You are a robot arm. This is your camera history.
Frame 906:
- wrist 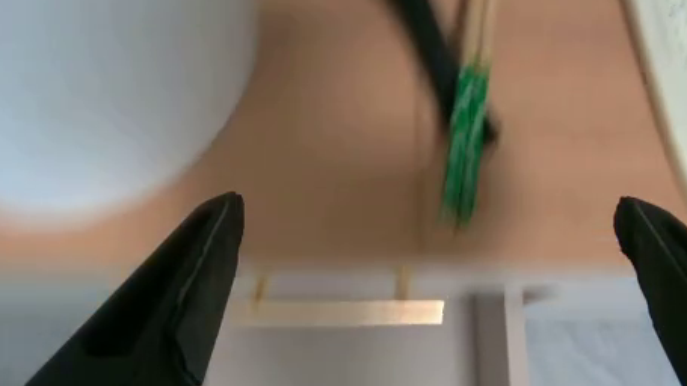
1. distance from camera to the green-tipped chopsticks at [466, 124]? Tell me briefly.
220 millimetres or so.
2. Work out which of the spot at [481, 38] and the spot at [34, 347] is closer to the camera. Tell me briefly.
That's the spot at [481, 38].
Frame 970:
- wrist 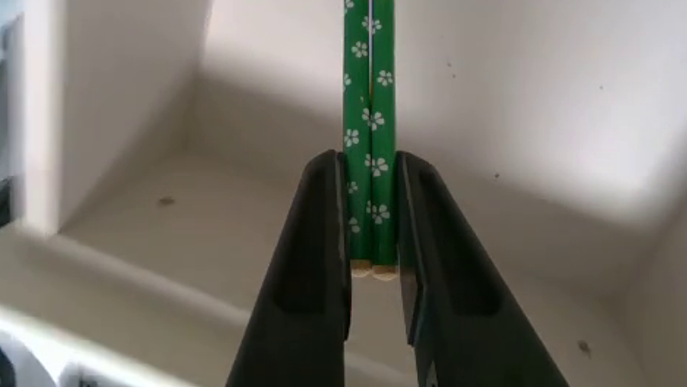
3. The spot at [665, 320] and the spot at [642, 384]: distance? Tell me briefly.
Roughly 39 millimetres in a straight line.
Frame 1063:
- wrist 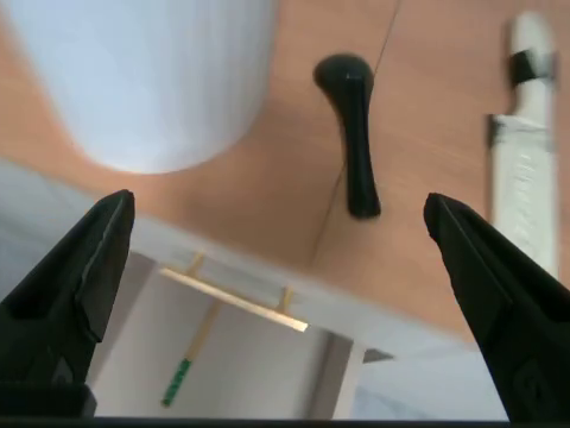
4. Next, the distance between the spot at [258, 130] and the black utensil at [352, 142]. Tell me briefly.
Close to 69 millimetres.
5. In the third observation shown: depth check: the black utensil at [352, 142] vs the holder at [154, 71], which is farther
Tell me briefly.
My answer is the black utensil.
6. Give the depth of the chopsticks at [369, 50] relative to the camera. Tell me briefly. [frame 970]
Approximately 139 millimetres.
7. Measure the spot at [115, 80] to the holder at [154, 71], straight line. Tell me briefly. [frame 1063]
Around 18 millimetres, point to point.
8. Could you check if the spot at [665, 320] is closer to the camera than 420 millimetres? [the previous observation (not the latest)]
yes
